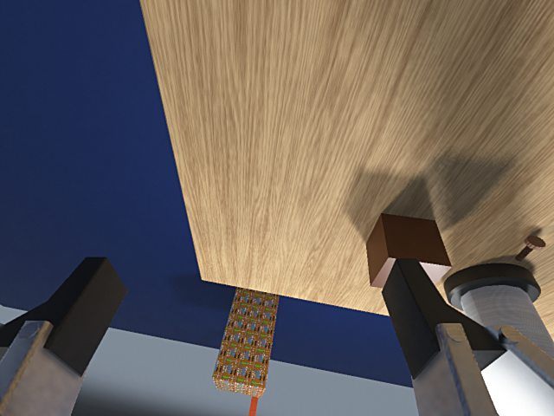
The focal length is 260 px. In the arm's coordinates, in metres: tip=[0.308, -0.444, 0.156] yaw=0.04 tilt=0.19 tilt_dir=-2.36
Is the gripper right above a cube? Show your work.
Cube: pixel (405, 243)
Where the gripper would land: (292, 111)
Error right in the image ≈ 0.112 m
Error up in the image ≈ -0.101 m
Image right, in the arm's axes = (cos(yaw), sin(yaw)) = (cos(0.04), sin(0.04)) = (0.999, 0.040)
Image up, in the arm's axes = (-sin(yaw), cos(yaw)) = (-0.040, 0.999)
Move = error right × image right + error up × image up = 0.112 × (0.999, 0.040) + (-0.101) × (-0.040, 0.999) = (0.116, -0.096) m
Goal = tip + move = (0.308, -0.444) + (0.116, -0.096) = (0.424, -0.540) m
Length of the move = √(0.116² + (-0.096)²) = 0.151 m
Lined up (within 0.02 m)? 0.151 ≥ 0.02, so no
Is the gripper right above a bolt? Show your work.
Bolt: pixel (531, 245)
Where the gripper would land: (292, 111)
Error right in the image ≈ 0.234 m
Error up in the image ≈ -0.110 m
Image right, in the arm's axes = (cos(yaw), sin(yaw)) = (cos(0.04), sin(0.04)) = (0.999, 0.040)
Image up, in the arm's axes = (-sin(yaw), cos(yaw)) = (-0.040, 0.999)
Move = error right × image right + error up × image up = 0.234 × (0.999, 0.040) + (-0.110) × (-0.040, 0.999) = (0.238, -0.101) m
Goal = tip + move = (0.308, -0.444) + (0.238, -0.101) = (0.546, -0.545) m
Length of the move = √(0.238² + (-0.101)²) = 0.259 m
Lined up (within 0.02 m)? 0.259 ≥ 0.02, so no
